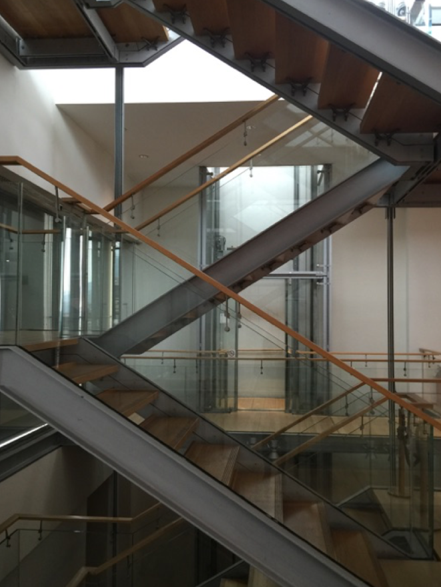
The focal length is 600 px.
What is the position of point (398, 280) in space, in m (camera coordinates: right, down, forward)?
(3.11, -0.22, 10.57)

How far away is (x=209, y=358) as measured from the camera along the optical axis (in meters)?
3.97

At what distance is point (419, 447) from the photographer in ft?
12.8

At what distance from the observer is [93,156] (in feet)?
31.1

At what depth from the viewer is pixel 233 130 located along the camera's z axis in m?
5.73

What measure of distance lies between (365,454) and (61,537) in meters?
2.54

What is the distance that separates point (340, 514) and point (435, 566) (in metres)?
0.68

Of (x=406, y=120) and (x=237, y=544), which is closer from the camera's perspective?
(x=237, y=544)

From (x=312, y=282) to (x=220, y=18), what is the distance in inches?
244

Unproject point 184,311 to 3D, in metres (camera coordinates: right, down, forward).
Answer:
(-0.24, 0.12, 4.00)

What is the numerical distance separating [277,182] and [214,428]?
8.23 feet

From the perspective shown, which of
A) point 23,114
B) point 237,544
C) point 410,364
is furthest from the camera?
point 410,364

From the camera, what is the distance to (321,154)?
532cm

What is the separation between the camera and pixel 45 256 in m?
3.78

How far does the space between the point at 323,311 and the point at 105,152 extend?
4520 mm

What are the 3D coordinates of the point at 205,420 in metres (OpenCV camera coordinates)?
(-0.10, 0.82, 3.90)

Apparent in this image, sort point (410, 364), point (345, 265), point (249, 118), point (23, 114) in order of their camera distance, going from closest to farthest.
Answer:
point (249, 118) < point (23, 114) < point (410, 364) < point (345, 265)

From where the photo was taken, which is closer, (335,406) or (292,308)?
(335,406)

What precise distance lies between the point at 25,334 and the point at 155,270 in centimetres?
104

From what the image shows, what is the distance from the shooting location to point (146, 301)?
4.10 m

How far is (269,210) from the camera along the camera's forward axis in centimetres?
562

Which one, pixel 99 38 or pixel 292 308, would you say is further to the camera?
pixel 292 308

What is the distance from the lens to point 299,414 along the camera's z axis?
13.4ft
